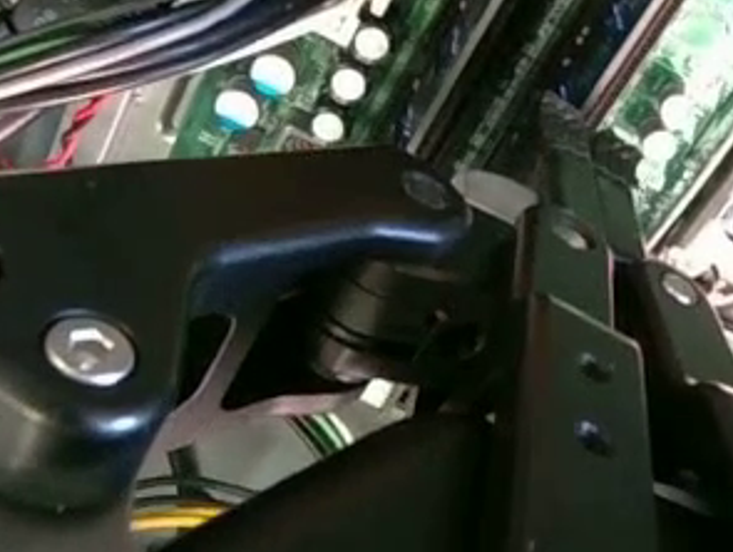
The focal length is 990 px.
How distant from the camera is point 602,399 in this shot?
0.087 meters

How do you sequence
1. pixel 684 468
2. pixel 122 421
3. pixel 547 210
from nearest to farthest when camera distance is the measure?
pixel 122 421
pixel 684 468
pixel 547 210

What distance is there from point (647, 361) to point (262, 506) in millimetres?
55

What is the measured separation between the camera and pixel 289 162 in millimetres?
106

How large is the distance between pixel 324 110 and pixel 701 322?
0.272ft

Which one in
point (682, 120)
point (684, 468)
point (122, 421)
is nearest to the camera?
point (122, 421)

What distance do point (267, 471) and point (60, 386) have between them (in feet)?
0.605

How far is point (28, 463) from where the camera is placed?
0.069 metres

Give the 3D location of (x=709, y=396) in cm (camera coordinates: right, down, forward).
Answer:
(3.4, 1.2, 9.6)

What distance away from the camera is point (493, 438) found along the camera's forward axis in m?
0.085

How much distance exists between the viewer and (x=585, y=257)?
0.114m

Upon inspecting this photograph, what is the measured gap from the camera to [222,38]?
127mm

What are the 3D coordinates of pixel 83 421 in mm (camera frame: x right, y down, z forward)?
(-19, 10, 68)

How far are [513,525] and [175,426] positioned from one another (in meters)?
0.039

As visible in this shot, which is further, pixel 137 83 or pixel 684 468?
pixel 137 83

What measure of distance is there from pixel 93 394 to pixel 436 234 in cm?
4.8

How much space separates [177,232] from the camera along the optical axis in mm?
89

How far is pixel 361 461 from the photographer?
8.0 cm

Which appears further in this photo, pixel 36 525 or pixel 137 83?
pixel 137 83

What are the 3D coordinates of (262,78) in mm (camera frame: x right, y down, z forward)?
(-18, -35, 175)

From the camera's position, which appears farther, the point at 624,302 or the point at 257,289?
the point at 624,302

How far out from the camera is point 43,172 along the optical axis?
0.088 metres

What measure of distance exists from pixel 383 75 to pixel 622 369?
0.304 ft
